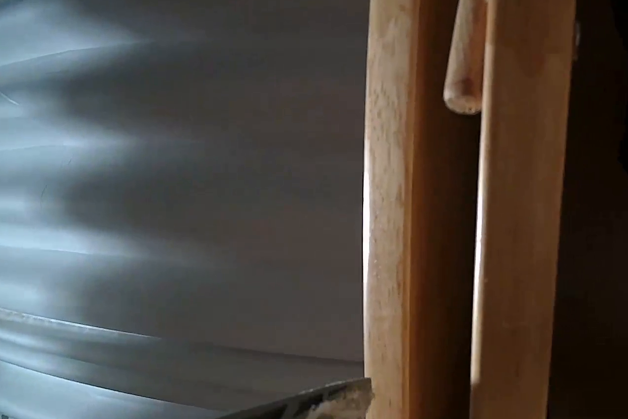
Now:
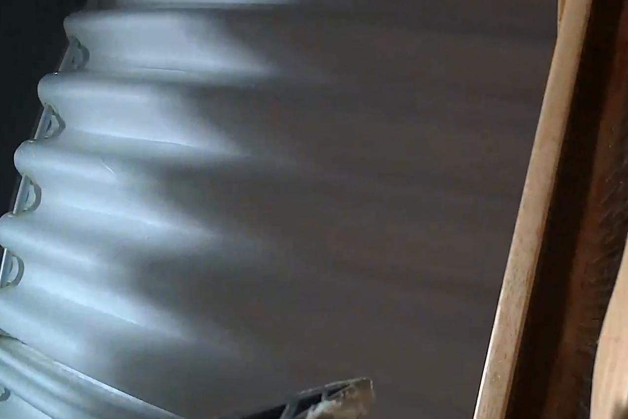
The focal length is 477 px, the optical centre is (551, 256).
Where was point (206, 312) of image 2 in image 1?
[147, 225]
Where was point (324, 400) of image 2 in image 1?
on the gripper
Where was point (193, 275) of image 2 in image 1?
[123, 189]
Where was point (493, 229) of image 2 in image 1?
hidden
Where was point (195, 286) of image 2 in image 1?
[128, 200]
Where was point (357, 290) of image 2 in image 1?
[296, 170]
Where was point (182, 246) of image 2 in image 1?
[105, 160]
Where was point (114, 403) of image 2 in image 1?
[88, 340]
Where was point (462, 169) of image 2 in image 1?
hidden
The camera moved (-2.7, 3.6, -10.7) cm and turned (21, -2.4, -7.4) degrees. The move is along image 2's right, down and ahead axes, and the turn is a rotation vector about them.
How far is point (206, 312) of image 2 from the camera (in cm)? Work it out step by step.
Match in image 1: (147, 225)
Lens distortion: too large to triangulate
Depth by eye ≈ 106.3 cm
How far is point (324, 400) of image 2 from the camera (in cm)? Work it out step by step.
Match in image 1: it moves with the camera, so can't triangulate
Depth by eye ≈ 9.0 cm
